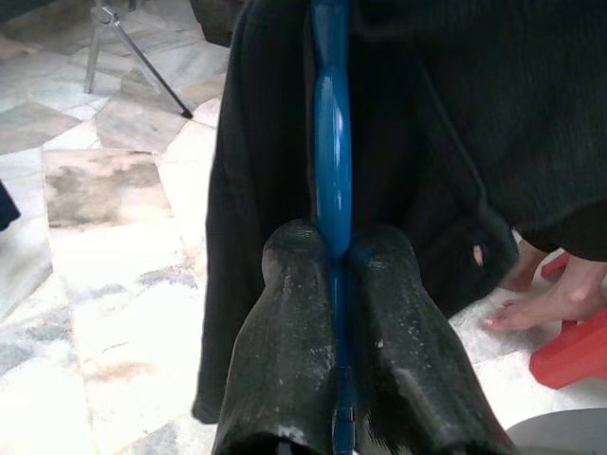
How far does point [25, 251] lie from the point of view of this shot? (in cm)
About 91.3 cm.
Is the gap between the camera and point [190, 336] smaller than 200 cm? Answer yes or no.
Yes.
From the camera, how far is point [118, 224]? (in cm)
About 97.6 cm.
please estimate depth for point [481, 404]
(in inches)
About 2.3 in.
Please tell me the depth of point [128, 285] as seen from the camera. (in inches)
About 34.5 in.
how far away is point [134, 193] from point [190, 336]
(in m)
About 0.452 m.
